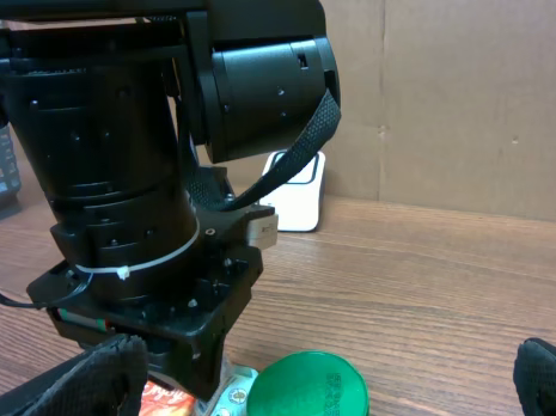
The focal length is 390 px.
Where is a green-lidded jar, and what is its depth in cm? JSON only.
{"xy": [309, 395], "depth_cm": 20.6}
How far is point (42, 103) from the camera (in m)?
0.127
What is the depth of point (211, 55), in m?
0.147
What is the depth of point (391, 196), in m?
0.645
